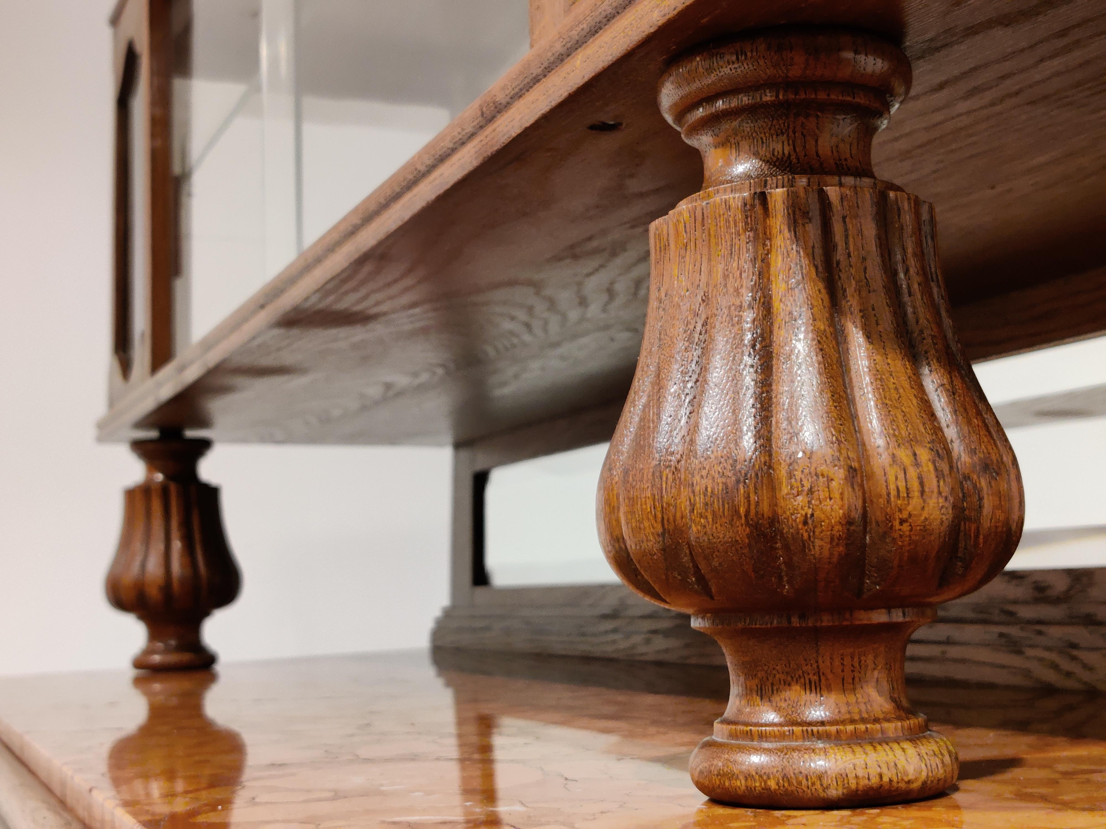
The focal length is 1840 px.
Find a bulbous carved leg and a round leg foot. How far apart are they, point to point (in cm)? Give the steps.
Bulbous carved leg: pixel (803, 428), depth: about 49.6 cm
Round leg foot: pixel (825, 771), depth: about 50.9 cm
Gap across the image: about 9.6 cm
Depth gap = 50.9 - 49.6 = 1.3 cm
Straight-line distance = sqrt(gap across the image^2 + depth gap^2) = sqrt(9.6^2 + 1.3^2) = 9.7 cm
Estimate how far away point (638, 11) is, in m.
0.524
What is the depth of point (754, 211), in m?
0.519
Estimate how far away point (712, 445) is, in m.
0.503
